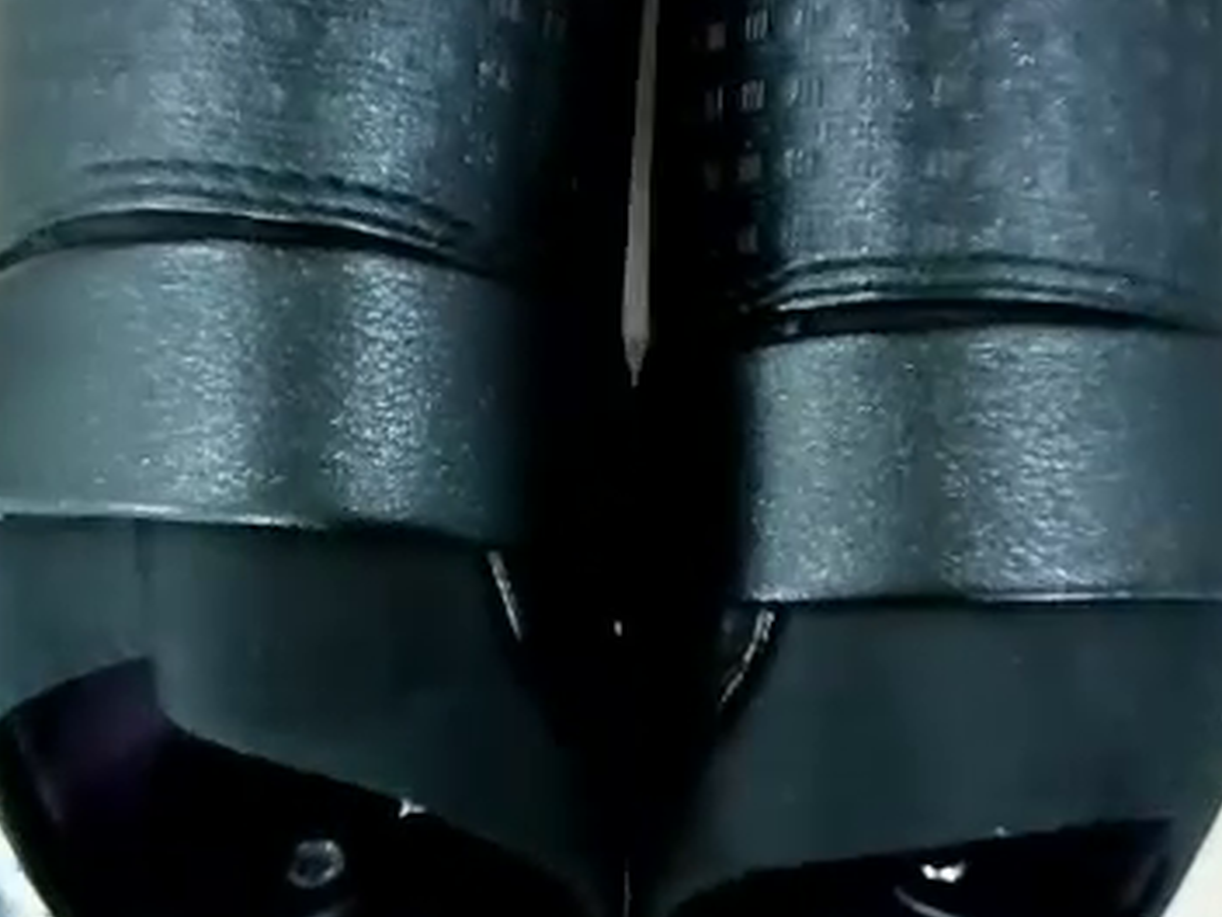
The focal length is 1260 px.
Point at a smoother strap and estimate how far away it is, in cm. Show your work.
Location: (227, 387)
Edges: (223, 521), (229, 243)
Span in the image = sqrt((229 - 223)^2 + (521 - 243)^2) = 278 px
Physical span: about 2.2 cm
Distance from the camera = focal length * physical span / span in the image = 1260 * 2.2 / 278 = 10.0 cm
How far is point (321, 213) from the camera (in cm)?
9.9
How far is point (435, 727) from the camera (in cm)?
9.9
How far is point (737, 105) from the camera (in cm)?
10.7
